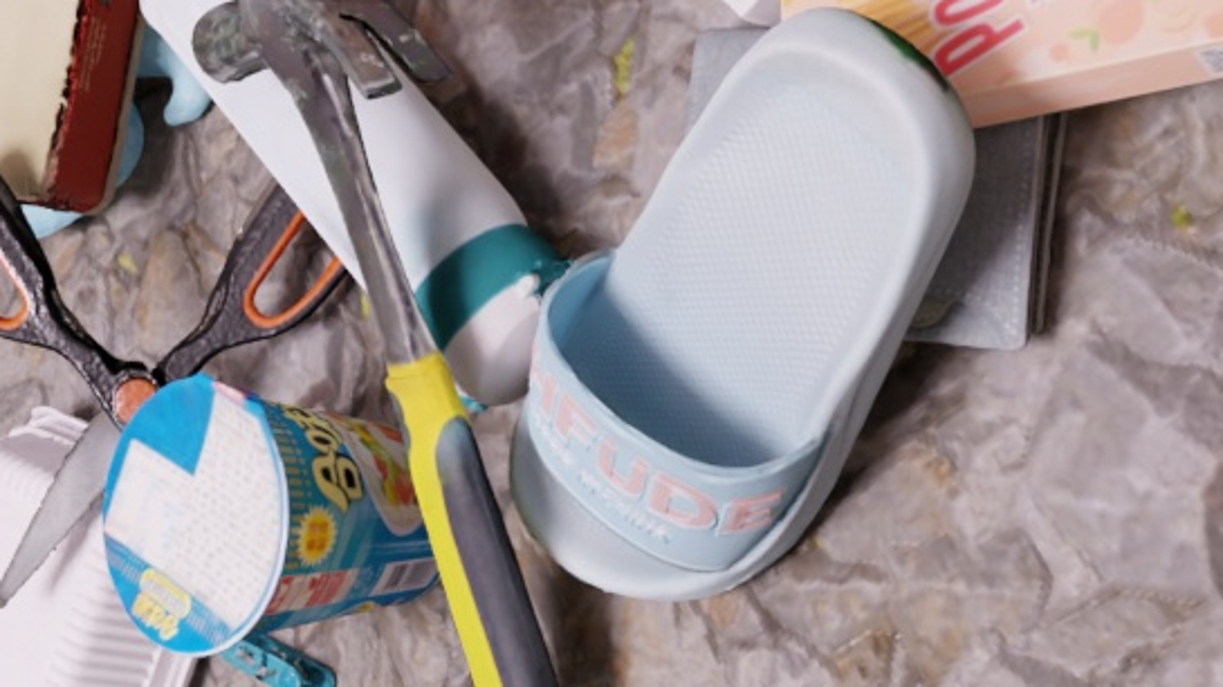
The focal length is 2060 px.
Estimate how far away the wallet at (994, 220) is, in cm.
66.7
